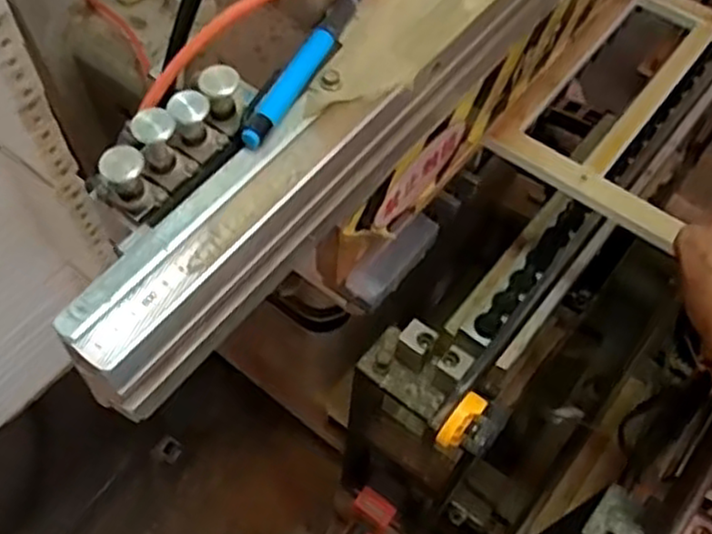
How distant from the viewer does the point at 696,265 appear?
538 millimetres

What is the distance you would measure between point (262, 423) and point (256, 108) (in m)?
1.298

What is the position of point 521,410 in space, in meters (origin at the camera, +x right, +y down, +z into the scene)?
(0.351, 0.308, 1.562)

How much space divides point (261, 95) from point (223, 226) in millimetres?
68

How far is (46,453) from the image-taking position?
5.036ft

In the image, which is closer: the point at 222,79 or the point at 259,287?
the point at 222,79

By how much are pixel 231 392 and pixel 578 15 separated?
3.808 feet

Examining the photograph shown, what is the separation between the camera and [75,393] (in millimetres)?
1563

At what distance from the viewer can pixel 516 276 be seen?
0.749 m

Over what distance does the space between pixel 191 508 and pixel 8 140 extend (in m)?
1.062

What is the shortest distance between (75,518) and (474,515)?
74.6 centimetres

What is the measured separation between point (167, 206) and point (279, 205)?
5.2 cm

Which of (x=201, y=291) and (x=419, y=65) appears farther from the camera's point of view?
(x=419, y=65)

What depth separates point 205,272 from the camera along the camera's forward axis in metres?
0.320

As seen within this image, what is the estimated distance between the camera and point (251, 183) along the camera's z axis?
333 millimetres

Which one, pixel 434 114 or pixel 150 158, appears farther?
pixel 434 114

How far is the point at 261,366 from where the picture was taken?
56.92 inches

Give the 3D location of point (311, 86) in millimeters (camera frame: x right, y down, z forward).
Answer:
(-23, -90, 361)

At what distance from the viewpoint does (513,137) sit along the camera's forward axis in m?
0.659

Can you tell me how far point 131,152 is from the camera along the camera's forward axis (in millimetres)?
303

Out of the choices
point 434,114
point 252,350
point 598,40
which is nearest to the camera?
point 434,114

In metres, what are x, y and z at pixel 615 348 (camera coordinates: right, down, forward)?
(0.565, 0.180, 1.621)

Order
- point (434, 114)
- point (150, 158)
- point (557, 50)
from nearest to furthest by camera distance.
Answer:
point (150, 158), point (434, 114), point (557, 50)
